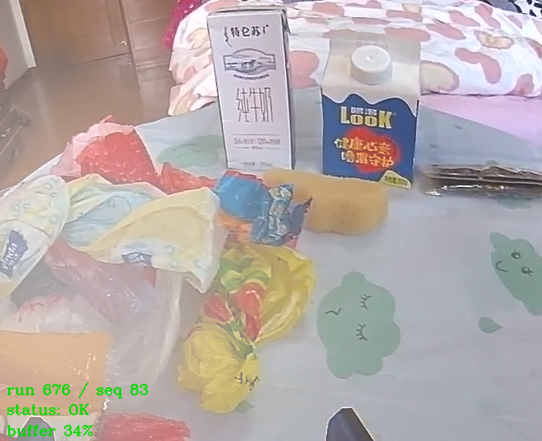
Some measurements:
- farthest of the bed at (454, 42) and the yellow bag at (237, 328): The bed
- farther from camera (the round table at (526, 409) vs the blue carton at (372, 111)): The blue carton
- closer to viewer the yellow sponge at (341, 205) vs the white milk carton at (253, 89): The yellow sponge
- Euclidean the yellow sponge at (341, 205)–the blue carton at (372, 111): 9 centimetres
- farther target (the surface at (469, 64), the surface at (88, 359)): The surface at (469, 64)
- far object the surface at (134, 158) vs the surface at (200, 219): The surface at (134, 158)
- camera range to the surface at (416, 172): 37 centimetres
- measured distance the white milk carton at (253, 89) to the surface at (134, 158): 15 centimetres
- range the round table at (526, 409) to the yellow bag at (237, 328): 14 centimetres
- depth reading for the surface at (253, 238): 22 centimetres
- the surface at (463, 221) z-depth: 31 centimetres
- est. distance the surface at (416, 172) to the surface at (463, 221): 7 centimetres
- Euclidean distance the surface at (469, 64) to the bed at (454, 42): 8 centimetres
